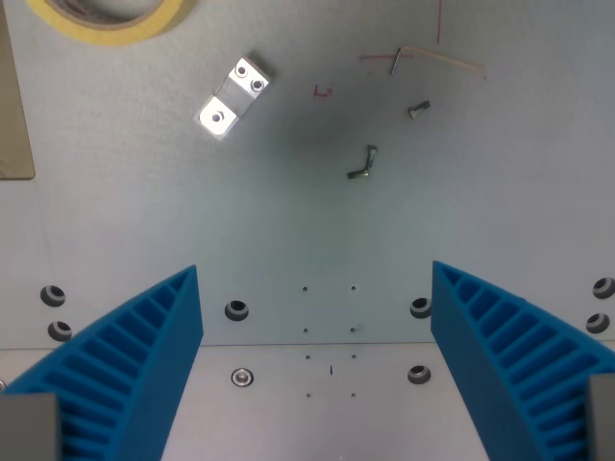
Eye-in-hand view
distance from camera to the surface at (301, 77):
298 mm
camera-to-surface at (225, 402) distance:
383 mm
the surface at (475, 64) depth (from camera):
297 mm
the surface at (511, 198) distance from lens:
329 mm
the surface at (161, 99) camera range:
302 mm
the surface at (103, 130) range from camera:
308 mm
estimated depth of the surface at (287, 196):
325 mm
